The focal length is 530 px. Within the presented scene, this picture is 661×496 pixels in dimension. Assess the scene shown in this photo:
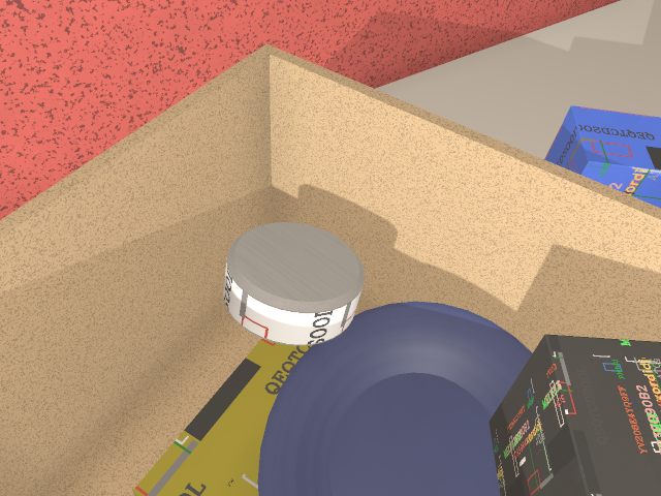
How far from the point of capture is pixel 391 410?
344mm

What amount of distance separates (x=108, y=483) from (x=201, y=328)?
0.444 ft

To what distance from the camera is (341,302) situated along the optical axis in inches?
11.92

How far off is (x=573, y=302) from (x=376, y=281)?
0.160 m

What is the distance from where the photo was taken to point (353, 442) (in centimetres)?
33.4

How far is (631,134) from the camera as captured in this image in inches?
14.31

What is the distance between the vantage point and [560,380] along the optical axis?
0.223 meters

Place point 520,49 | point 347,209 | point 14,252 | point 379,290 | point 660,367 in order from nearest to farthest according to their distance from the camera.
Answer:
point 660,367
point 14,252
point 347,209
point 379,290
point 520,49

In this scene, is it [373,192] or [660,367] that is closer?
[660,367]

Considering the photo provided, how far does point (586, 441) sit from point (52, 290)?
265 mm

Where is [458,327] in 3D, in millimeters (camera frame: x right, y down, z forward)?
(85, 53, 354)

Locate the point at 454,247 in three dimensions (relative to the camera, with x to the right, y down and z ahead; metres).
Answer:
(0.088, 0.000, 0.376)

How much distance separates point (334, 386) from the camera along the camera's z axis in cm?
33.6

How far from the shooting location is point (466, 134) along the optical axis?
31.5 cm

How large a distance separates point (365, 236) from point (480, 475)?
0.189 metres

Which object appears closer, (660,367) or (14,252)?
(660,367)

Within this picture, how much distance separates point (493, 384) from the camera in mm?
356
